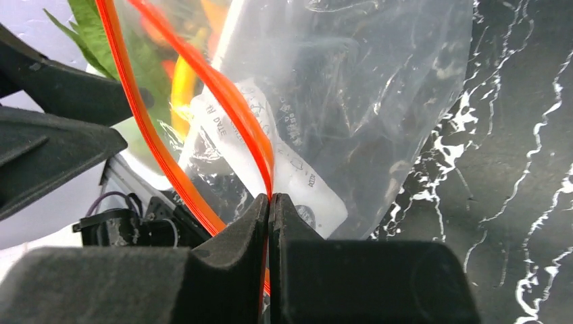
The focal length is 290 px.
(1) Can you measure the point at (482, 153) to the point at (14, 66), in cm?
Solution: 38.3 centimetres
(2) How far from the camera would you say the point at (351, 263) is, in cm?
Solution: 3.3 centimetres
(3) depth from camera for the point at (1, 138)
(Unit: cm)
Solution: 13.9 centimetres
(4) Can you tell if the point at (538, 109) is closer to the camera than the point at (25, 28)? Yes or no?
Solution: Yes
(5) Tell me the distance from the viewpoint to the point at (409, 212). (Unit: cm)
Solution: 30.3 centimetres
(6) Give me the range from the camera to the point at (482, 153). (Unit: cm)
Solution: 27.2 centimetres
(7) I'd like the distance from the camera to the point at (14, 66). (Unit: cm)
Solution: 20.3 centimetres
